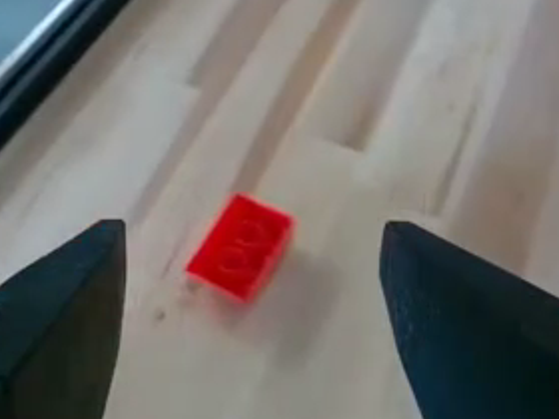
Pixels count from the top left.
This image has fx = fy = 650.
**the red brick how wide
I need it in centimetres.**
Approx. 3cm.

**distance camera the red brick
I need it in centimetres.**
Approx. 30cm.

